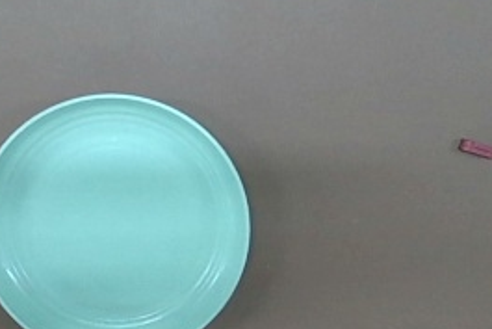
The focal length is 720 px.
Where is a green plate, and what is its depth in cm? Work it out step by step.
Position in the image: (110, 225)
Edges: (16, 131), (207, 322)
Span in the image = √((207 − 16)² + (322 − 131)²) = 270 px
True span ≈ 19.5 cm
Depth = focal length × true span ÷ span in the image = 720 × 19.5 ÷ 270 = 52.0 cm
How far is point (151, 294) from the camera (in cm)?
54.3
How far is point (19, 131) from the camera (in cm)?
49.9
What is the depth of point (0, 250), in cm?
52.5
